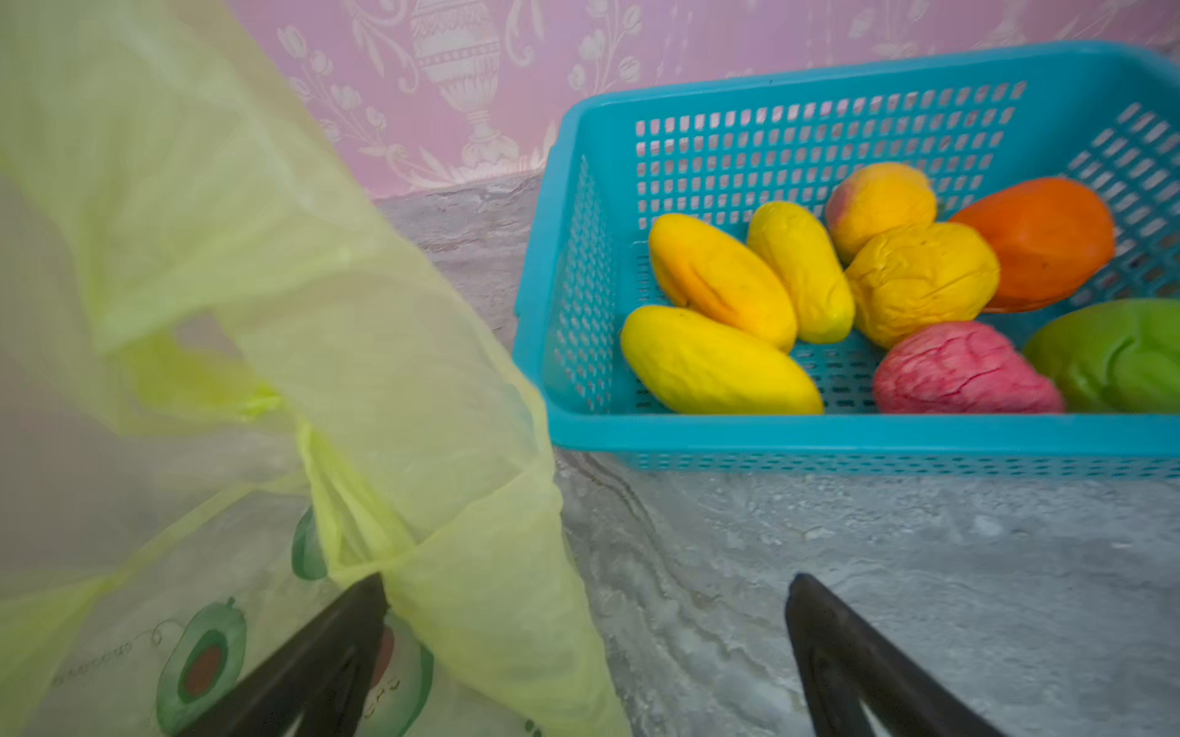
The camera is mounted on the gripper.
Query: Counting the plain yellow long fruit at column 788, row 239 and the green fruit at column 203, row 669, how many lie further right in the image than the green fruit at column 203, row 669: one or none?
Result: One
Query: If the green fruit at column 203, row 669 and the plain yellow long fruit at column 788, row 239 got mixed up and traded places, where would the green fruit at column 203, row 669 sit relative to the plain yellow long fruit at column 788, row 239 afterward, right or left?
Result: Right
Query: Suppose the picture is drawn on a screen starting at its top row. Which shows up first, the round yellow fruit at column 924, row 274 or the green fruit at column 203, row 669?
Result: The round yellow fruit
